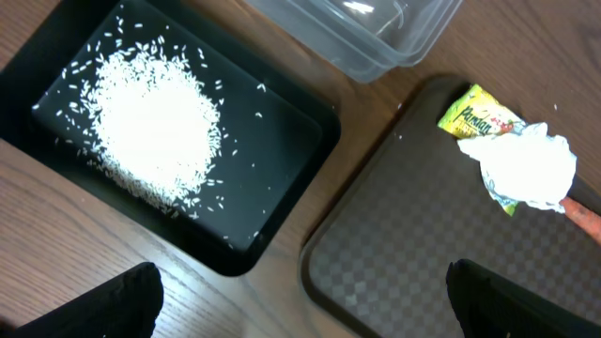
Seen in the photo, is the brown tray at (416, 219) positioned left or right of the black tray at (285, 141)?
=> Right.
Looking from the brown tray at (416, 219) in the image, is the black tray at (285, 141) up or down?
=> Up.
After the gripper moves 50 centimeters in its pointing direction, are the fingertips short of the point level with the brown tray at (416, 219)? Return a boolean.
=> False
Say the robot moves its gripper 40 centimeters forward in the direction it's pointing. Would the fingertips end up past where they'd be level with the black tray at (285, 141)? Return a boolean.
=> True
